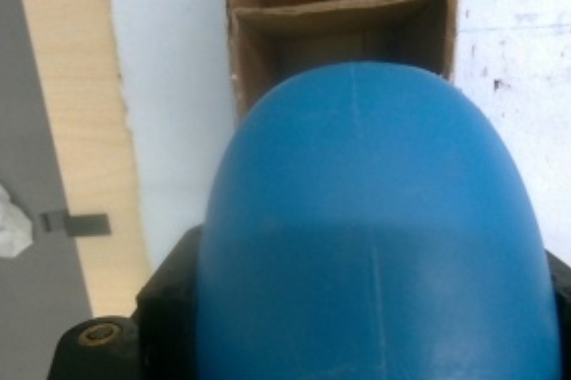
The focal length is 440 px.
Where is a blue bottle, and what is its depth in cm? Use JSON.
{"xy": [376, 292], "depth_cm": 6.5}
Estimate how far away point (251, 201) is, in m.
0.07
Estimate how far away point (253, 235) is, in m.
0.07
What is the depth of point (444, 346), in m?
0.06
